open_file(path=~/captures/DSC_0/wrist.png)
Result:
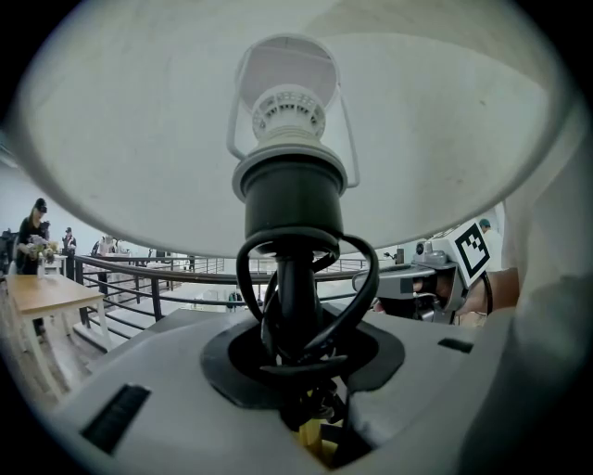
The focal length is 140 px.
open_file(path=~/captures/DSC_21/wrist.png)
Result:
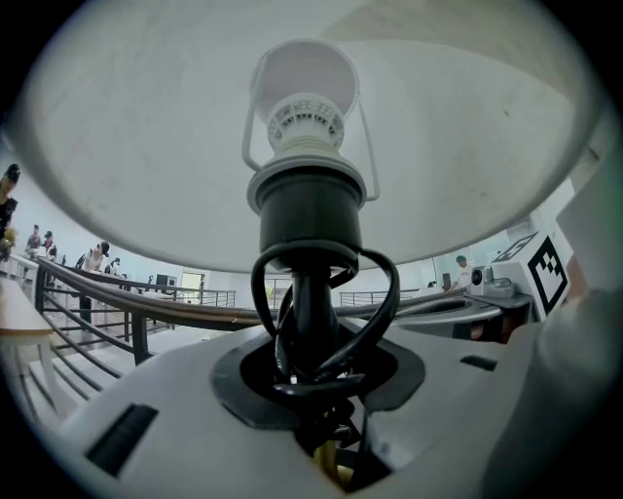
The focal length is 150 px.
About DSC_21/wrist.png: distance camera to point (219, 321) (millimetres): 419
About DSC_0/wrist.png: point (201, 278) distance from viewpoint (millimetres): 965
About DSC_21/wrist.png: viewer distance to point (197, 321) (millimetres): 400
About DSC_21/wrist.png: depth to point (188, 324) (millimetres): 392
